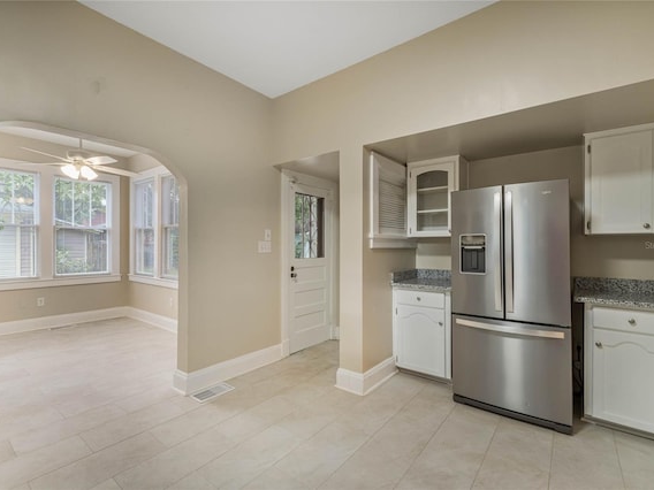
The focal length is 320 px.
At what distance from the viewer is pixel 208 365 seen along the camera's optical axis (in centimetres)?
299

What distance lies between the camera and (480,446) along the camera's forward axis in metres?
2.13

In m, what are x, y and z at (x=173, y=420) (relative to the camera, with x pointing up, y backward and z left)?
(-1.31, -2.38, 1.15)

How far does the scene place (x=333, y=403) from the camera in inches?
106

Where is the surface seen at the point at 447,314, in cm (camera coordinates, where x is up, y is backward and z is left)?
(-65, -303, -111)

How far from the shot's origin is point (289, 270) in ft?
12.5

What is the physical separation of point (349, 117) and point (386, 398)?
2.52 metres

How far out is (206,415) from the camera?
245 cm

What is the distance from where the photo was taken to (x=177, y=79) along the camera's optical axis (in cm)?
278

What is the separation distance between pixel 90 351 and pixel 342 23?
4.43 m

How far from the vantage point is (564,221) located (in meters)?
2.29

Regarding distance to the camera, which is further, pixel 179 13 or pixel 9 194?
pixel 9 194

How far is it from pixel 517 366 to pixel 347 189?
1.96 metres

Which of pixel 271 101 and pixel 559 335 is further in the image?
pixel 271 101

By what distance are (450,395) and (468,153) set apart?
7.40 ft

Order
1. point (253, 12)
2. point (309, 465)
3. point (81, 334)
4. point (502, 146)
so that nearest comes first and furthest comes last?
1. point (309, 465)
2. point (253, 12)
3. point (502, 146)
4. point (81, 334)

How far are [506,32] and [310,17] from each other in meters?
1.35

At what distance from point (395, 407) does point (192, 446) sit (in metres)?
1.53

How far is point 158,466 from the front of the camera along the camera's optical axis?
1.88m

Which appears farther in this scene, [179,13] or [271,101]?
[271,101]

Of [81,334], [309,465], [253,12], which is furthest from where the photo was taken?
[81,334]

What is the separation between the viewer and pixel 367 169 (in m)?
2.99

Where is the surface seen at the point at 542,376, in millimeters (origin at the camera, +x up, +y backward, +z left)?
(-946, -2370, -1544)
